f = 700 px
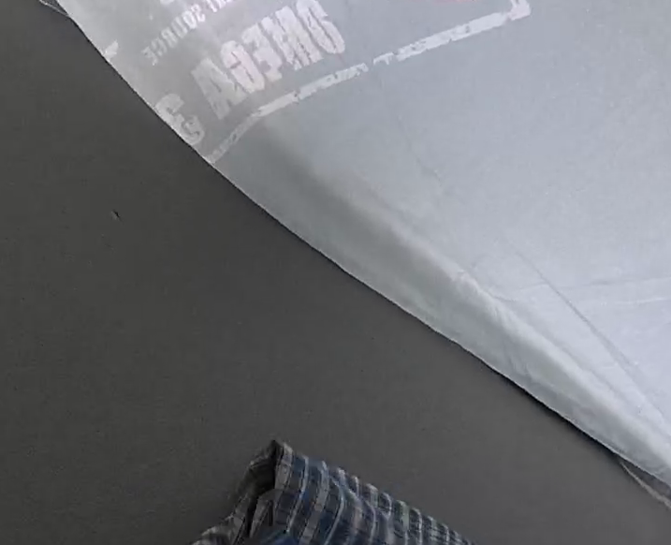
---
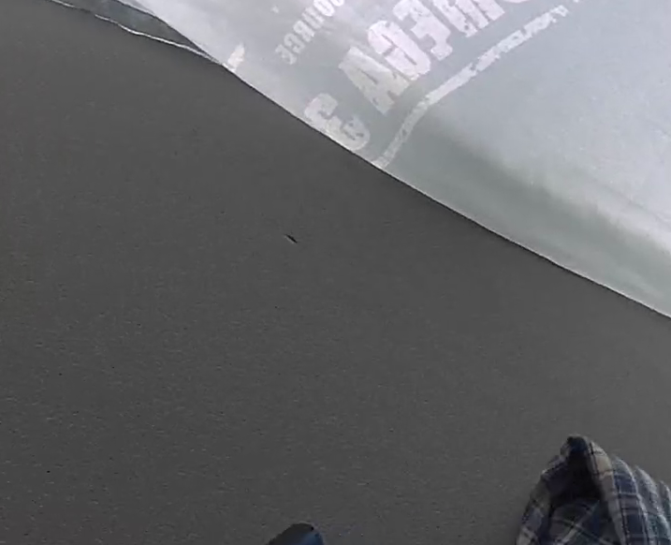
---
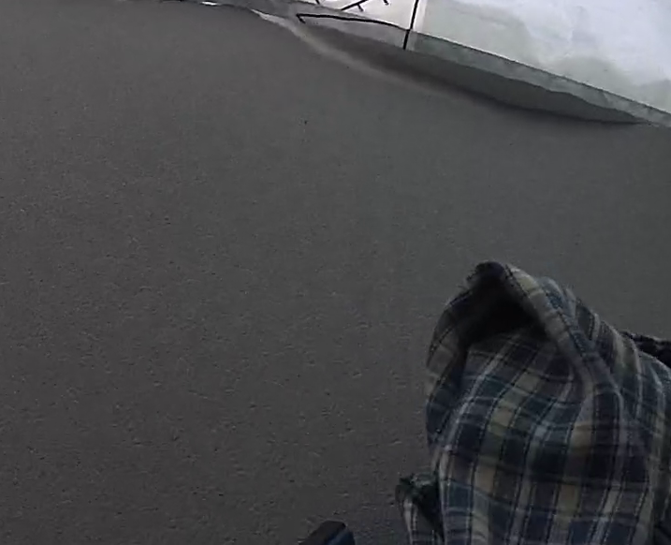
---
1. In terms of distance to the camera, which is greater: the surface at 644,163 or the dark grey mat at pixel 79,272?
surface at 644,163
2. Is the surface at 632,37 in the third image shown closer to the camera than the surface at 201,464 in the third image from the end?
No
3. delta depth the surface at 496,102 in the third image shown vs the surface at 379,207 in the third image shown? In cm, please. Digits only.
7.4
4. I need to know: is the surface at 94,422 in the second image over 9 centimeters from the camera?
Yes
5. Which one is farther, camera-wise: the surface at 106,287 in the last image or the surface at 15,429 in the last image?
surface at 106,287 in the last image
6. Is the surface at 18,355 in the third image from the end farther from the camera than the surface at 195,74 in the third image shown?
No
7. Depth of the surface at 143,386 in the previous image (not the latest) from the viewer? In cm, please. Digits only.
20.2
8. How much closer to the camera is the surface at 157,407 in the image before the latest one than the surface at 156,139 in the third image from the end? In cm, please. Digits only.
9.4
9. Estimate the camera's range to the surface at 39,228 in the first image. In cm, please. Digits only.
24.6
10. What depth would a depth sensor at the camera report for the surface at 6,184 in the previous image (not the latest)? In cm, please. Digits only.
22.5
